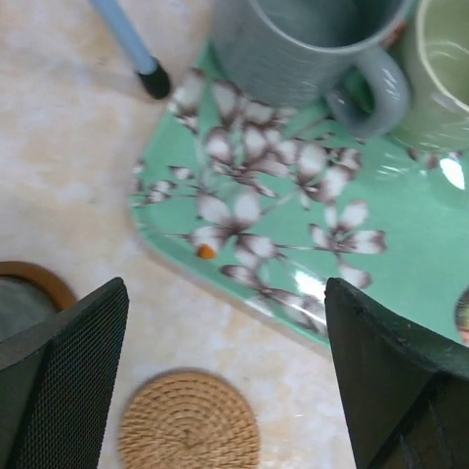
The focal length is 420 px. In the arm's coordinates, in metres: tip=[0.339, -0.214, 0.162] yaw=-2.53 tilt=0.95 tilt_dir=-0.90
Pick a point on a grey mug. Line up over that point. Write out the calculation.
Grey mug: pixel (292, 44)
Spot straight below the gripper: (244, 278)
Error right in the image ≈ 0.028 m
Error up in the image ≈ 0.113 m
Image right, in the arm's axes = (cos(yaw), sin(yaw)) = (cos(-2.53), sin(-2.53)) = (-0.819, -0.574)
Image up, in the arm's axes = (-sin(yaw), cos(yaw)) = (0.574, -0.819)
Move = error right × image right + error up × image up = 0.028 × (-0.819, -0.574) + 0.113 × (0.574, -0.819) = (0.042, -0.109) m
Goal = tip + move = (0.339, -0.214) + (0.042, -0.109) = (0.381, -0.323) m
Length of the move = √(0.042² + (-0.109)²) = 0.117 m
Lined up already (within 0.02 m)? 0.117 ≥ 0.02, so no
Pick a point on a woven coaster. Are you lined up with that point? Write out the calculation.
Woven coaster: pixel (189, 422)
Spot straight below the gripper: (244, 278)
Error right in the image ≈ -0.038 m
Error up in the image ≈ -0.098 m
Image right, in the arm's axes = (cos(yaw), sin(yaw)) = (cos(-2.53), sin(-2.53)) = (-0.819, -0.574)
Image up, in the arm's axes = (-sin(yaw), cos(yaw)) = (0.574, -0.819)
Move = error right × image right + error up × image up = -0.038 × (-0.819, -0.574) + (-0.098) × (0.574, -0.819) = (-0.025, 0.102) m
Goal = tip + move = (0.339, -0.214) + (-0.025, 0.102) = (0.314, -0.112) m
Length of the move = √((-0.025)² + 0.102²) = 0.105 m
Lined up (within 0.02 m)? 0.105 ≥ 0.02, so no
